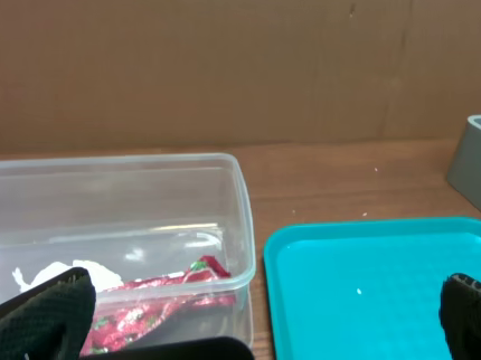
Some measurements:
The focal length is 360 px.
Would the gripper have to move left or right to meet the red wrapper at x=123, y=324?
Should be left.
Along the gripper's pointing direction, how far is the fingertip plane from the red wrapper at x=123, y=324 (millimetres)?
140 mm more.
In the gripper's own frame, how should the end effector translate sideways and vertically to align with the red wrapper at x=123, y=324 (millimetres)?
Move 122 mm left and 185 mm down.
